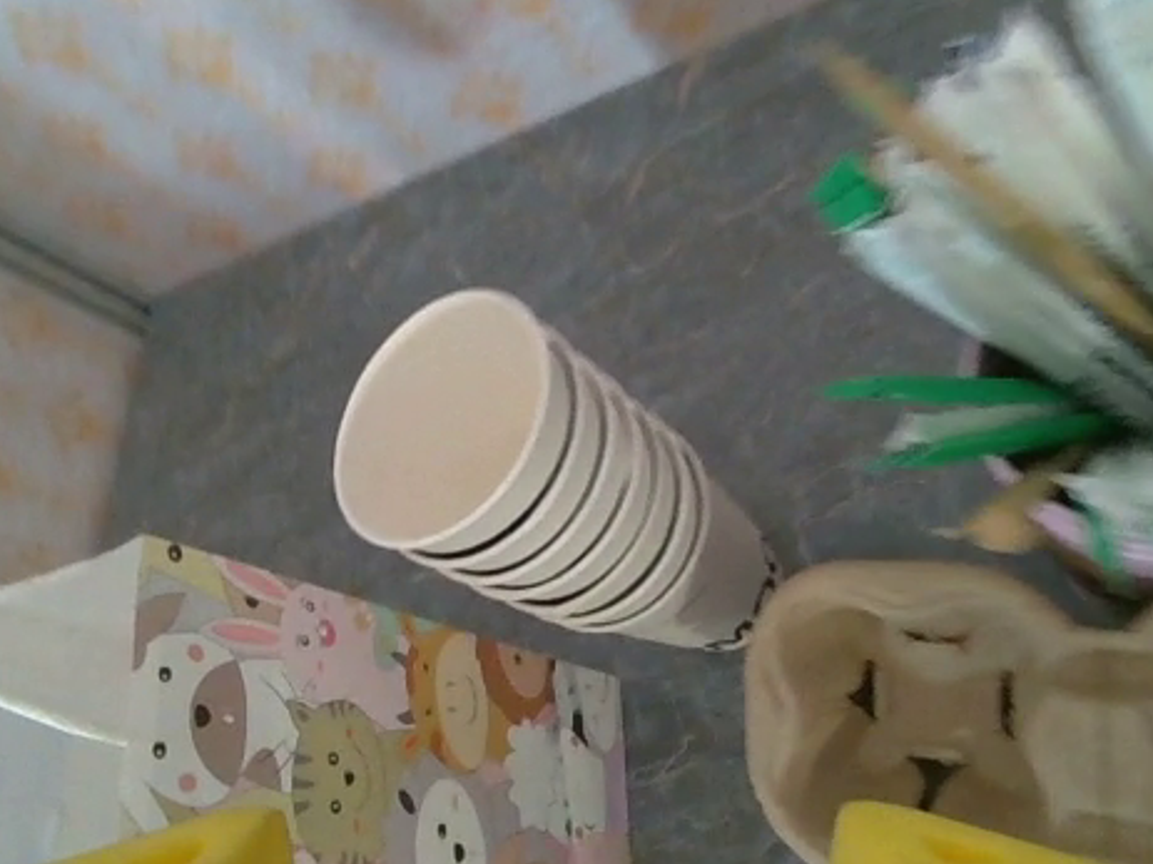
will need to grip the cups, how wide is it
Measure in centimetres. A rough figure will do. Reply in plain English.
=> The cups are approximately 9 centimetres in width.
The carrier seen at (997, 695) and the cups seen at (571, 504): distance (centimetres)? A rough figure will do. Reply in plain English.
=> Going straight from the carrier to the cups covers 16 centimetres.
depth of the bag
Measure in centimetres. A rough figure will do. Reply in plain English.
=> The bag has a depth from the camera of 33 centimetres.
